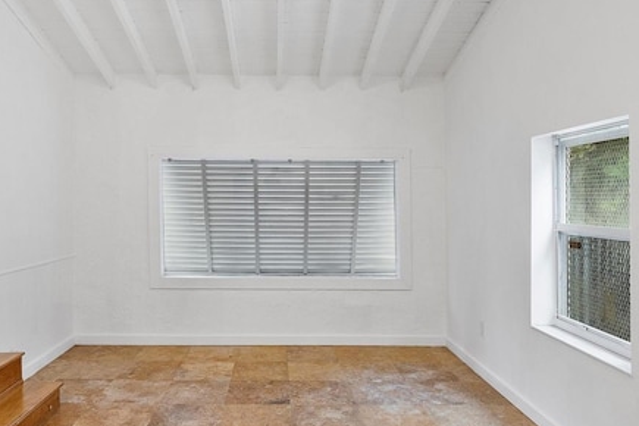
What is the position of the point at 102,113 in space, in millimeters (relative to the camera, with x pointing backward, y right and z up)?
(-4682, -2162, 987)

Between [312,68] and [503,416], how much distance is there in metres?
3.29

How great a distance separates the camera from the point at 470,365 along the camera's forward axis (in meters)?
4.41

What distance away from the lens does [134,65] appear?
4.56 m

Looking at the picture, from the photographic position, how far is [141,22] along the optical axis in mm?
3899

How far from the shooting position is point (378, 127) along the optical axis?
16.3 feet

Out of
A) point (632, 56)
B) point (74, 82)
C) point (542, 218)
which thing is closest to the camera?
point (632, 56)

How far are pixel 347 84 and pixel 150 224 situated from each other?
239 cm

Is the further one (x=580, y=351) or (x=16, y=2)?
(x=16, y=2)

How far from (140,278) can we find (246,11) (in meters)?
2.72

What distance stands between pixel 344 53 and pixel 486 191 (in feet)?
5.65

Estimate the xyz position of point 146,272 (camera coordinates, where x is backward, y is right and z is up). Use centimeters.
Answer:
(-477, -173, -59)

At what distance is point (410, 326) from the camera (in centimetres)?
505

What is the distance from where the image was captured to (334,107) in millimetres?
4920

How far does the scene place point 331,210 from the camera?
16.5ft

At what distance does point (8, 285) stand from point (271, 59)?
2.92 meters

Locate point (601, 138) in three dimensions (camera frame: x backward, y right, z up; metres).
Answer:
(-2.95, 1.56, 0.42)

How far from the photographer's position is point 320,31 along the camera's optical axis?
418 centimetres

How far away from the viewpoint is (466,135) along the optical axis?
4439mm

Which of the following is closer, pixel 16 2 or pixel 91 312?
pixel 16 2

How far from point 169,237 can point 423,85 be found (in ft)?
9.71

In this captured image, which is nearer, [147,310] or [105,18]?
[105,18]

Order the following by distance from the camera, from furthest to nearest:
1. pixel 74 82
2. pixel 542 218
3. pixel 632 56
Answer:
pixel 74 82 > pixel 542 218 > pixel 632 56
